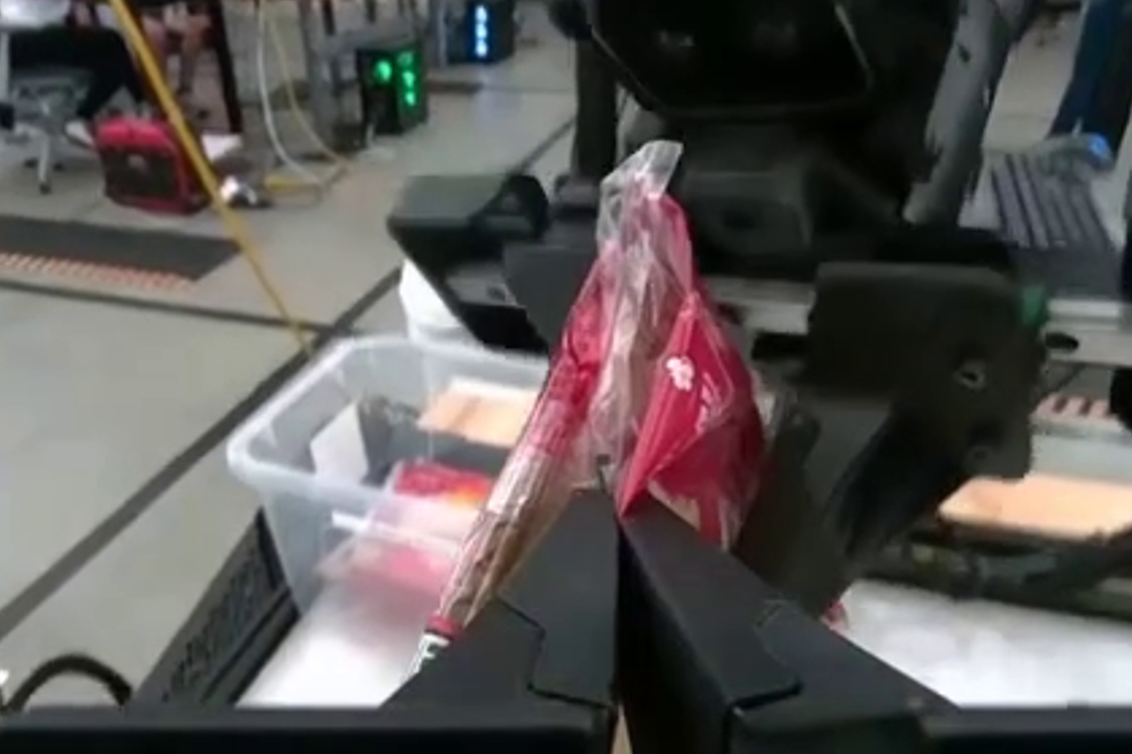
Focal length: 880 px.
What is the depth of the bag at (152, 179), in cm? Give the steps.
Physical size ≈ 39.5 cm
Edge pixels: (140, 121), (159, 211)
Size in the image = sqrt((159 - 140)^2 + (211 - 121)^2) = 92 px
Depth = focal length * physical size / size in the image = 880 * 39.5 / 92 = 377.8 cm
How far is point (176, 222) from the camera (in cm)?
381.7
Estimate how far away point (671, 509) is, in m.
0.10
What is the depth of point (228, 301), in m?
3.10
